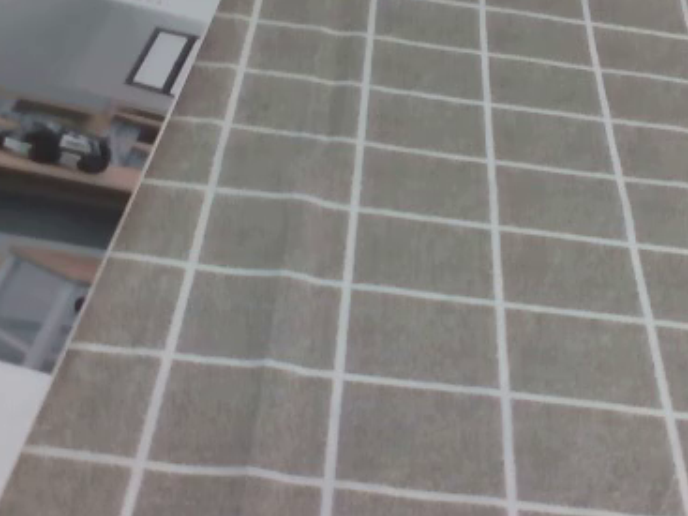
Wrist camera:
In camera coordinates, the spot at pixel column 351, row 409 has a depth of 0.32 meters.
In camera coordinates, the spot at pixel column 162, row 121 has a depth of 0.40 meters.
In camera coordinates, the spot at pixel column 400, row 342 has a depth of 0.34 meters.
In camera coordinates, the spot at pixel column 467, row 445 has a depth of 0.32 meters.
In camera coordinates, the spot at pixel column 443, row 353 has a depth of 0.34 meters.
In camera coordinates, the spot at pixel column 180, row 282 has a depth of 0.35 meters.
